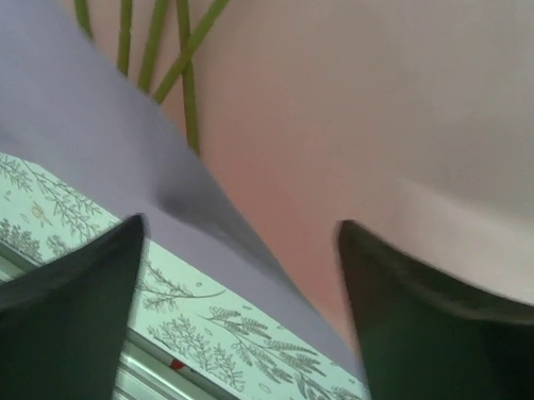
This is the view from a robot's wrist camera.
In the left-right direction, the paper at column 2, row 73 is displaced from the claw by 132 millimetres to the left.
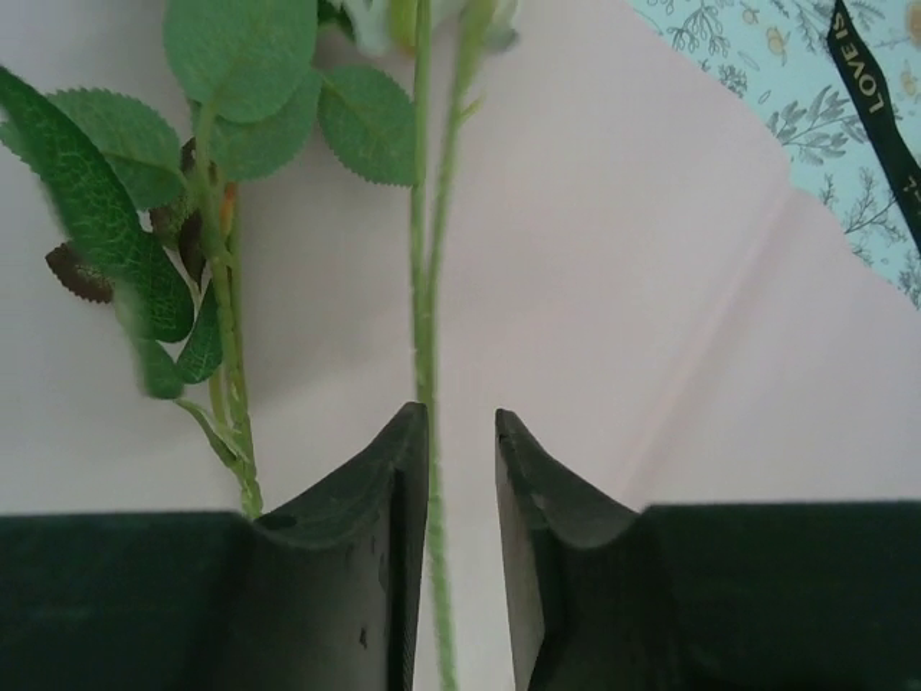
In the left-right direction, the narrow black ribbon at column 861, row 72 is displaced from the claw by 210 millimetres to the right.
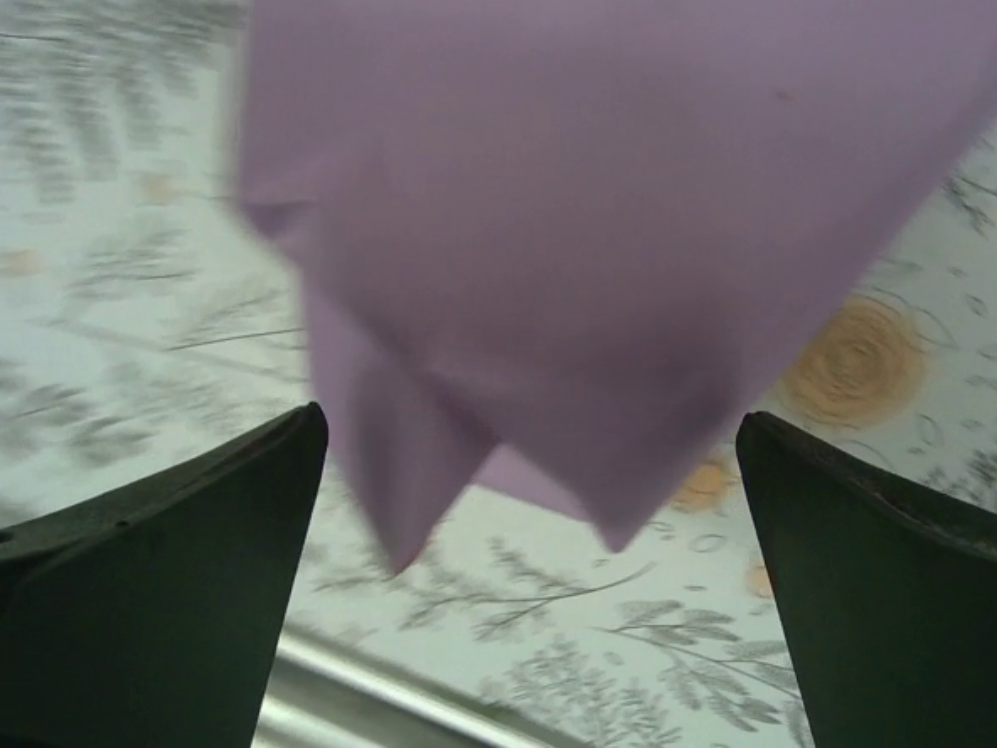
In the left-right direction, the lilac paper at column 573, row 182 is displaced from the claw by 12 millimetres to the right.
